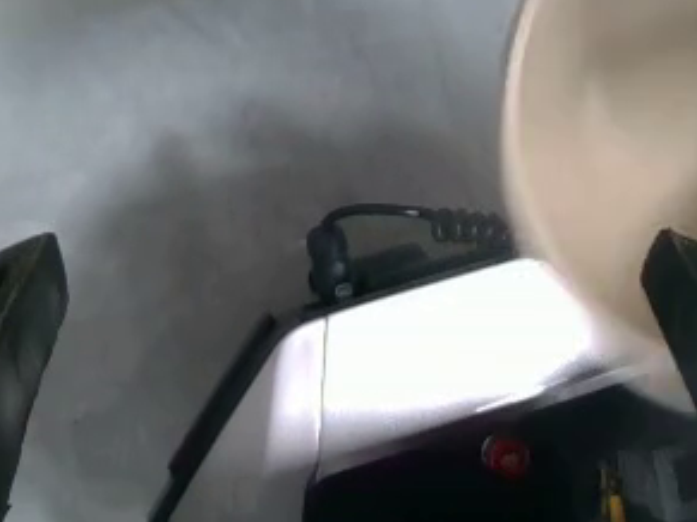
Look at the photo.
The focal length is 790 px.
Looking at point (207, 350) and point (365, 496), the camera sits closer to point (365, 496).
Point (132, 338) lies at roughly 667 mm from the camera.
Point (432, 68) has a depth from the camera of 710 mm.
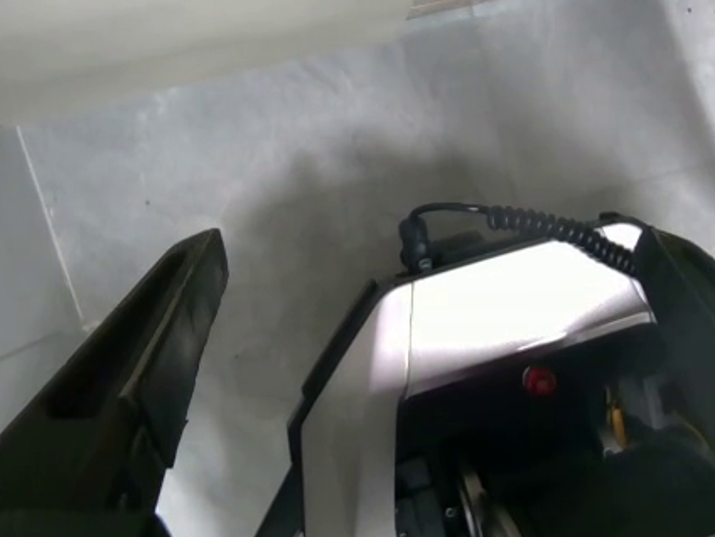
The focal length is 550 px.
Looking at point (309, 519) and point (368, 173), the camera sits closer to point (309, 519).
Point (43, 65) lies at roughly 374 mm from the camera.
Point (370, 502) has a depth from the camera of 469 mm.
